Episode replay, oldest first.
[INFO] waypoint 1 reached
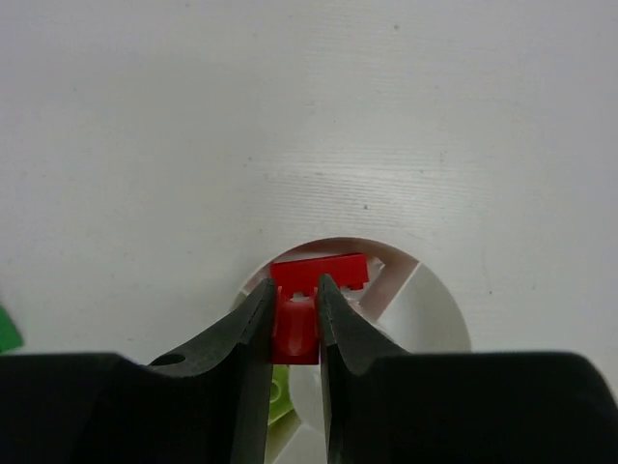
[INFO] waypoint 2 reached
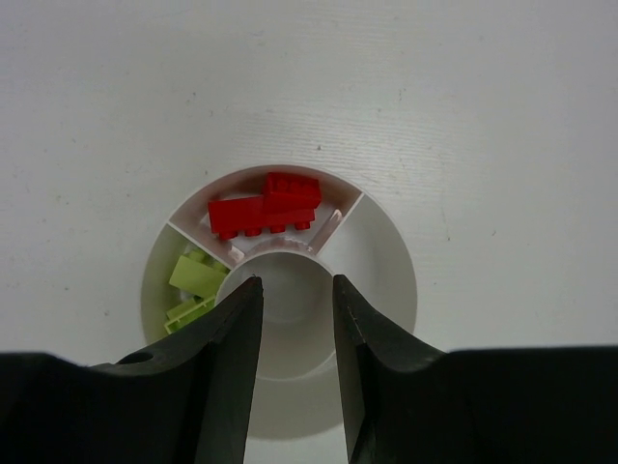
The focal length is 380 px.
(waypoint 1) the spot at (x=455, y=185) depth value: 0.314 metres.
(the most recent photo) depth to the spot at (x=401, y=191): 0.298 metres.
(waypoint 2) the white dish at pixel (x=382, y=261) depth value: 0.212 metres.
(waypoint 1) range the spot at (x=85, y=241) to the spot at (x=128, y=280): 0.047 metres.
